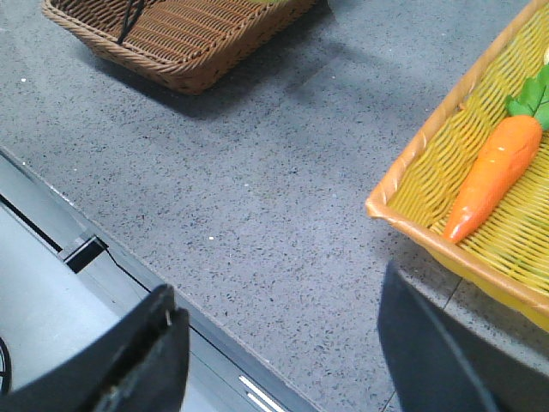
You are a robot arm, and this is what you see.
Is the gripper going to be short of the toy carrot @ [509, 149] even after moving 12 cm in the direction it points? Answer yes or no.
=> yes
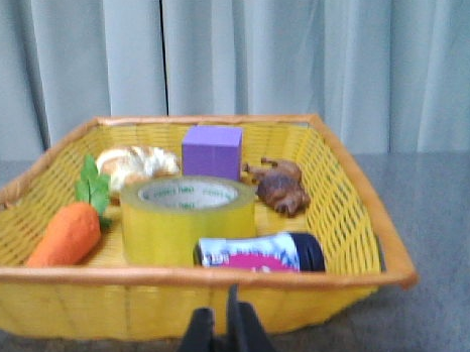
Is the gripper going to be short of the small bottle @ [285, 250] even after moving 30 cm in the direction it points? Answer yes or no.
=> no
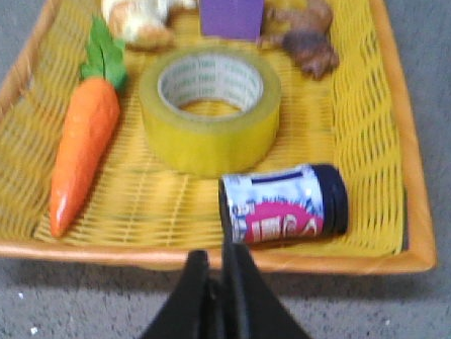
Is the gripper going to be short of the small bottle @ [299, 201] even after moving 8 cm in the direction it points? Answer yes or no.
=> yes
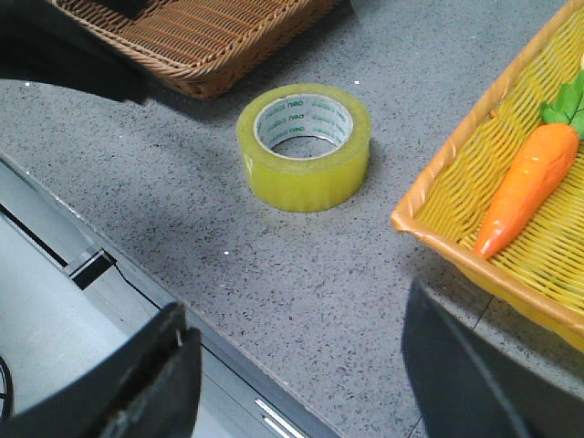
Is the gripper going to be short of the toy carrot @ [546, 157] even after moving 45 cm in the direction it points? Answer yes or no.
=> no
